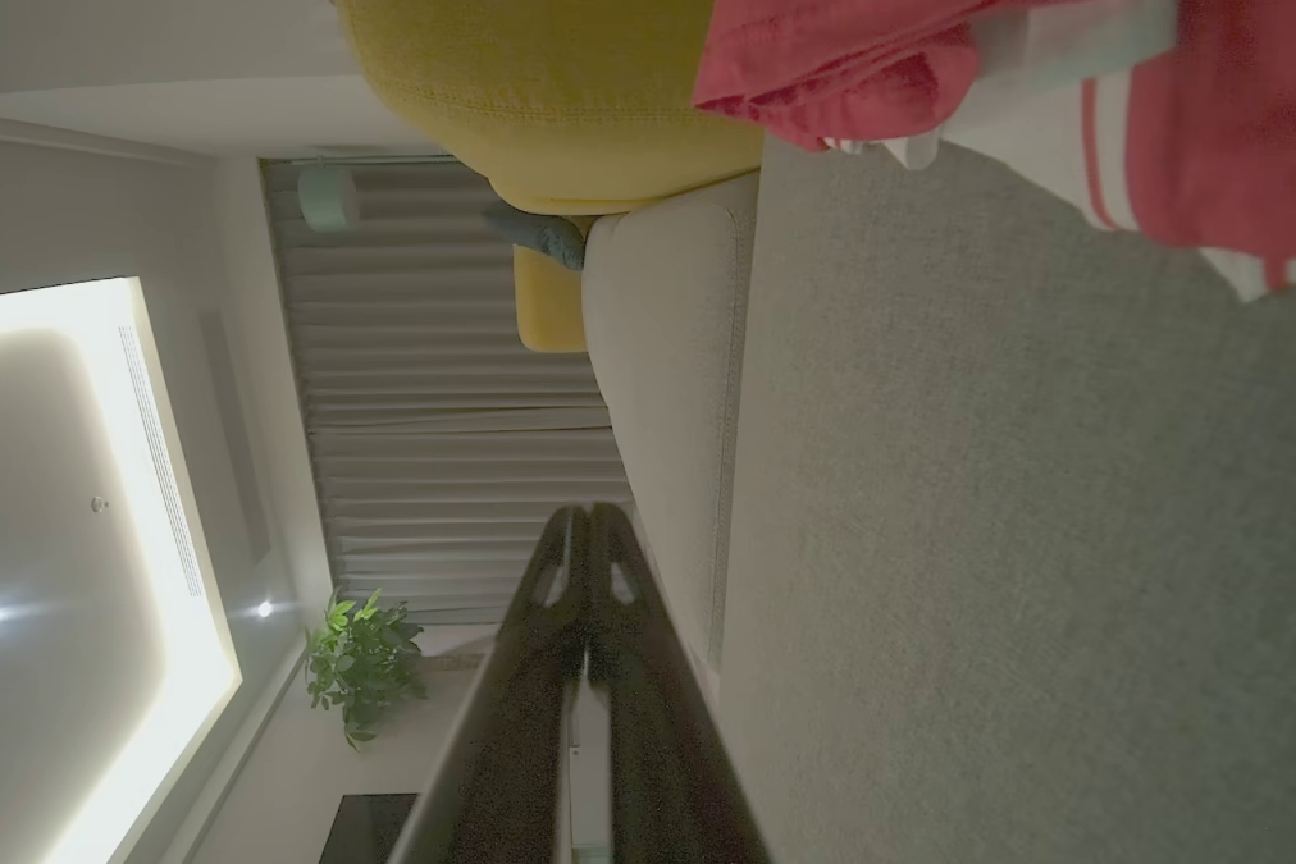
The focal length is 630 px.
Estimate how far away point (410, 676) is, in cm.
371.9
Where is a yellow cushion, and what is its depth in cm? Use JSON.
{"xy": [544, 280], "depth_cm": 271.7}
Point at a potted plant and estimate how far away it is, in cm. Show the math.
Pixel: (361, 649)
Edge pixels: (312, 700), (409, 622)
Span in the image = sqrt((409 - 312)**2 + (700 - 622)**2) = 124 px
Physical span ~ 67.2 cm
Depth = focal length * physical span / span in the image = 630 * 67.2 / 124 = 341.4 cm
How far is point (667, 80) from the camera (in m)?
0.47
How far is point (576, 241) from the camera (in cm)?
233.0
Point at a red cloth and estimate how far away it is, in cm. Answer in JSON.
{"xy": [840, 56], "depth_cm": 13.8}
